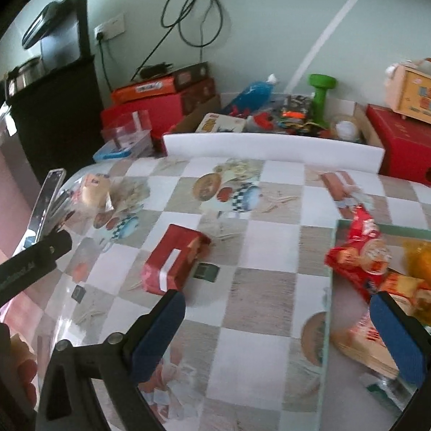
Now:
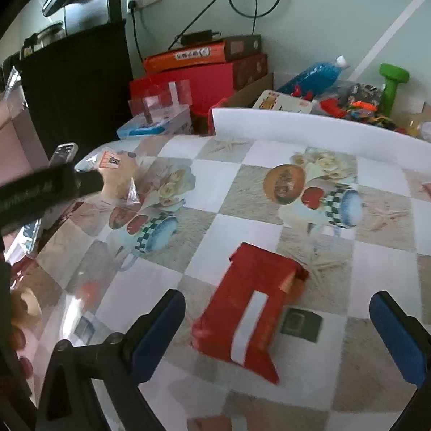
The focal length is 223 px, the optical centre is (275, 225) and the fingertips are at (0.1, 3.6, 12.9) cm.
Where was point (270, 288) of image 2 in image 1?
[182, 246]
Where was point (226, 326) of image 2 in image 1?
[156, 269]
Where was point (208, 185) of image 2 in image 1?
[158, 193]
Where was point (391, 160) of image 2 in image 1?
[298, 159]
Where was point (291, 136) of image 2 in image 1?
[219, 151]
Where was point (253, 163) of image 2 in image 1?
[188, 175]
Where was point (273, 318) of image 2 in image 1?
[182, 262]
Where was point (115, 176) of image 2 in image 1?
[96, 192]
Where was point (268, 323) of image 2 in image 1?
[179, 265]
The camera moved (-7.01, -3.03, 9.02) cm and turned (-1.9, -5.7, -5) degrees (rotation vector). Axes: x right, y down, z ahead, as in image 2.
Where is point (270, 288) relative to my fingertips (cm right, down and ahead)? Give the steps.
In image 1: (182, 246)
Lens distortion: too large to triangulate
Estimated depth ≈ 12.7 cm
Right of the camera = (x - centre x) × depth / focal length = (270 - 275) × 12.7 / 223 = -0.3 cm
Down from the camera = (y - centre y) × depth / focal length = (288 - 225) × 12.7 / 223 = 3.6 cm
From the fingertips = (right, down, depth) - fingertips = (-0.3, 3.6, 12.7) - (0.1, 3.6, 12.9) = (-0.4, 0.0, -0.2) cm
Is that point where the fingertips would close? yes
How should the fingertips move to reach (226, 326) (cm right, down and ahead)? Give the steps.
In image 1: (156, 269)
Lens distortion: large, but it has little effect on this depth
Corrected for the turn = (156, 269) rotated by (1.9, 5.7, 5) degrees = (181, 250)
Disparity in y = 250 - 326 = -76 px
Pixels from centre = 250 - 225 = 25 px
Depth = (focal length × move down - pixels from centre × move ahead) / disparity = (223 × (-3.03) - 25 × 9.02) / (-76) = (-675.69 - 225.5) / (-76) = -901.19 / (-76) = 11.9 cm
Right of the camera ≈ -2.9 cm
Down from the camera ≈ 5.9 cm
From the fingertips = (right, down, depth) - fingertips = (-2.9, 5.9, 11.9) - (0.1, 3.6, 12.9) = (-3.0, 2.3, -1.0) cm
Is that point where the fingertips would close? no
